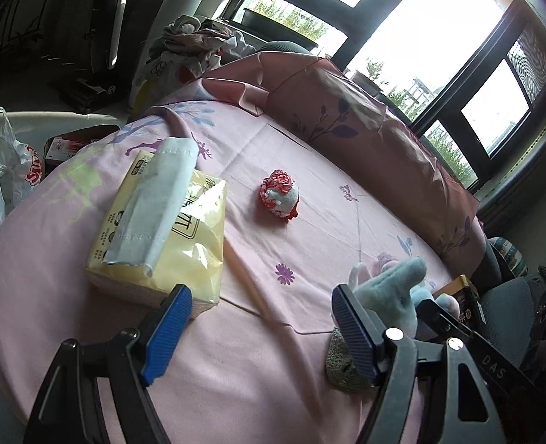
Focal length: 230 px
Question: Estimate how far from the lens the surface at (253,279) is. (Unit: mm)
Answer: About 215 mm.

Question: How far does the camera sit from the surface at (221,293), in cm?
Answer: About 19.6 cm.

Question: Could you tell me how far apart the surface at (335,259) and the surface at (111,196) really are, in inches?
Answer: Close to 11.4 in.

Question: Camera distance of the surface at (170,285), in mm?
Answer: 126 mm.

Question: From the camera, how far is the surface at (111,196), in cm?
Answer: Around 18.1 cm.

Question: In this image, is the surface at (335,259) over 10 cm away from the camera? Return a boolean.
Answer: True

